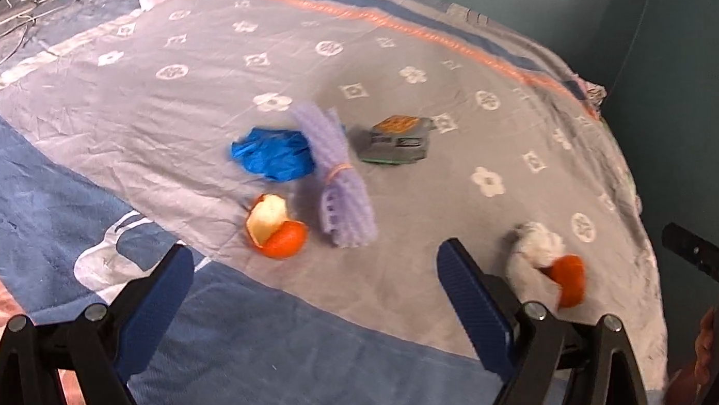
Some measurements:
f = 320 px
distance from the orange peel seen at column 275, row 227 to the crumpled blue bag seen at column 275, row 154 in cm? approx. 7.6cm
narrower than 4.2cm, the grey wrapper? no
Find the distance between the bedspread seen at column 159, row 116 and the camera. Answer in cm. approx. 33.4cm
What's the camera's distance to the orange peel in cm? approx. 22.8cm
